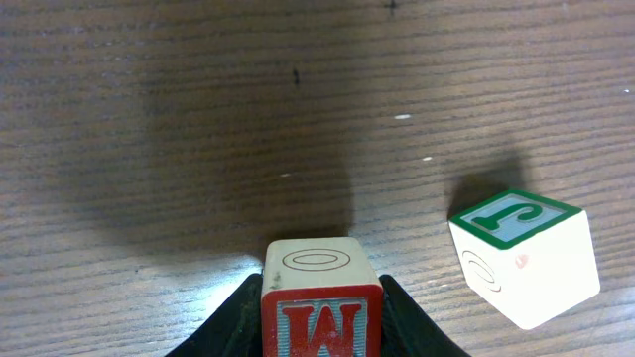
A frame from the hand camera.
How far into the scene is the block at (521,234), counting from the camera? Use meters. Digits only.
0.096

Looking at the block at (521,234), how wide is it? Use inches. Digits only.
1.7

